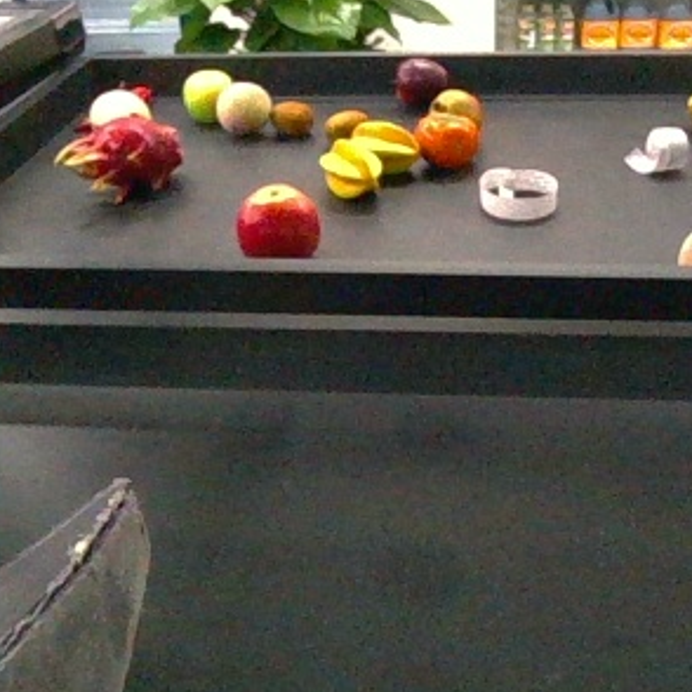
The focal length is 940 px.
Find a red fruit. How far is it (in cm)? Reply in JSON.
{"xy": [125, 154], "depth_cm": 120.6}
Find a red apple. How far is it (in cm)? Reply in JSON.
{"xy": [276, 217], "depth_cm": 102.3}
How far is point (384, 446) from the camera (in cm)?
78.0
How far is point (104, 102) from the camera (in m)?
1.402
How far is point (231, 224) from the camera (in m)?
1.145
